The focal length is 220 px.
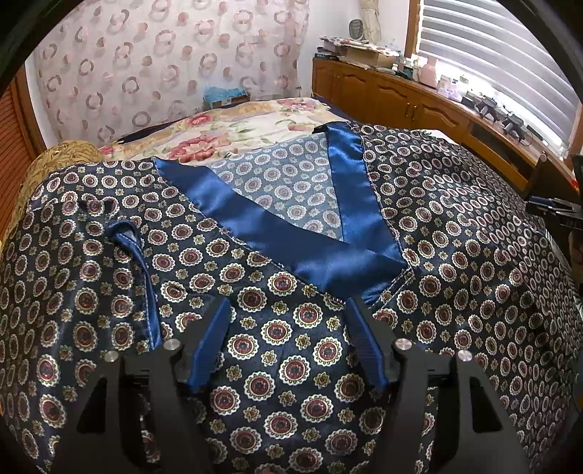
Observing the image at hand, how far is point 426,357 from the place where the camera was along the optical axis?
6.3 cm

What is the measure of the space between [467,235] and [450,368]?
0.125 metres

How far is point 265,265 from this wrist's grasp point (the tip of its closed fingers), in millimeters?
25

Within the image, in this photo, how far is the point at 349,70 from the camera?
129.4 centimetres

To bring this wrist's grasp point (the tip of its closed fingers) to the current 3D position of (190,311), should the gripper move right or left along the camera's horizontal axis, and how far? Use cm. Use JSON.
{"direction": "left", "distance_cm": 5.3}

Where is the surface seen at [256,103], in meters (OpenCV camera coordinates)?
(-0.184, -0.761, 1.057)

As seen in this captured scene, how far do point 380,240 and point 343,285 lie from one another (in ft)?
0.146

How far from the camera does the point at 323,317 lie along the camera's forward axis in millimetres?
112

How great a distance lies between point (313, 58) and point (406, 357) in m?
2.265

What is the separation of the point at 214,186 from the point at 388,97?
149.9 centimetres

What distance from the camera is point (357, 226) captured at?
0.156m

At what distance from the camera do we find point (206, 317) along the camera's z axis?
0.288 ft

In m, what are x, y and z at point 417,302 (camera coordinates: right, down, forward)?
(0.077, 0.037, 0.116)

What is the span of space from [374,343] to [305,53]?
221.1 cm

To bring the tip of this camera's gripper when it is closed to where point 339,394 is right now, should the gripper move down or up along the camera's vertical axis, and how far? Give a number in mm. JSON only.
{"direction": "down", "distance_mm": 40}

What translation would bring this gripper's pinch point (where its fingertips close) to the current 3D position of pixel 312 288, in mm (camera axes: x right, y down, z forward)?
(13, -9, -9)

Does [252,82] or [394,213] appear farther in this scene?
[252,82]

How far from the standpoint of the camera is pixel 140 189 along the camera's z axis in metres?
0.154

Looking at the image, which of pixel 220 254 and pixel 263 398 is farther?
pixel 220 254

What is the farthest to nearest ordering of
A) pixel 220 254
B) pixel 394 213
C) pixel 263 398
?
pixel 394 213
pixel 220 254
pixel 263 398

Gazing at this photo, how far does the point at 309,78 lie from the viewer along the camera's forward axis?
5.465ft

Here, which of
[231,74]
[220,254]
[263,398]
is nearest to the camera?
[263,398]

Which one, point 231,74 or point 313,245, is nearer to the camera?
point 313,245

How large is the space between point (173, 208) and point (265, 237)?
3.07 inches

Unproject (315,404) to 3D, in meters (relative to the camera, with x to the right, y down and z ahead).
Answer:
(0.012, 0.078, 0.086)

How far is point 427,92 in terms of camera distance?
88.3 centimetres

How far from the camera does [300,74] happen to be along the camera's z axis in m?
1.608
